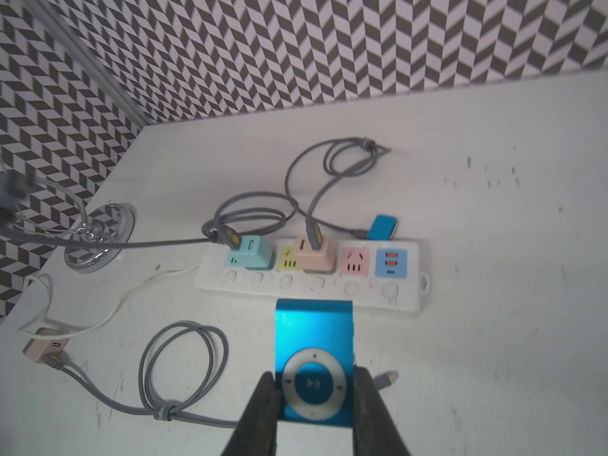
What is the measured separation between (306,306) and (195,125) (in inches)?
26.03

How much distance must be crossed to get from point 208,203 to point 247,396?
31.1 centimetres

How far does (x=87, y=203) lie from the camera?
632 mm

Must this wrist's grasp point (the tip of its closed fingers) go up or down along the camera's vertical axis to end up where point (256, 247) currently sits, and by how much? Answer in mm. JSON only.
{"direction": "up", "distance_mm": 31}

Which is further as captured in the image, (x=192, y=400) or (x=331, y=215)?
(x=331, y=215)

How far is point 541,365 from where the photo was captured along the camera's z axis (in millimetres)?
237

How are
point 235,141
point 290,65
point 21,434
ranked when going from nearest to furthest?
point 21,434 < point 290,65 < point 235,141

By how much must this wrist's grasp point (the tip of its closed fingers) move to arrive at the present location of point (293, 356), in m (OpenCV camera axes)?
(-0.007, -0.009, 0.002)

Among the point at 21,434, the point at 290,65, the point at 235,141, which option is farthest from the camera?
the point at 235,141

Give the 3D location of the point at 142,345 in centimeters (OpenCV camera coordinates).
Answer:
(-23.1, 15.7, 35.2)

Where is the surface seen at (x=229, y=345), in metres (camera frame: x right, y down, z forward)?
(-0.096, 0.141, 0.320)

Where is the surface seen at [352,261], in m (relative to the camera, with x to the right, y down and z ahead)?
(0.059, 0.038, 0.308)

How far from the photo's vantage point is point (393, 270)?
0.293m

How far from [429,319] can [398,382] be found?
7.1 centimetres

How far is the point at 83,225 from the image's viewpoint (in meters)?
0.502

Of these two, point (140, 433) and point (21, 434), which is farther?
point (21, 434)

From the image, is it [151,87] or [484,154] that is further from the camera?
[151,87]

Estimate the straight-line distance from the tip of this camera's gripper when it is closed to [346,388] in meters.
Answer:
0.013

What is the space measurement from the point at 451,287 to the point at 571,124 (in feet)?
0.955

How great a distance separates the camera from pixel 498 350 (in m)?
0.251

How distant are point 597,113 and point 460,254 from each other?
0.945 ft

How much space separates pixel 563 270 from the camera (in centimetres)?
27.3

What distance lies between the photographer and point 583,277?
0.870 feet

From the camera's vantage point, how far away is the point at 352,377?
9.2cm

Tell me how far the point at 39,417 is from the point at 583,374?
2.096 ft

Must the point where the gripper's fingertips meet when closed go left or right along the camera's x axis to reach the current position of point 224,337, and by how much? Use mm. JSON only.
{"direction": "left", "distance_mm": 107}

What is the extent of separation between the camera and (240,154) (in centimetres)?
52.5
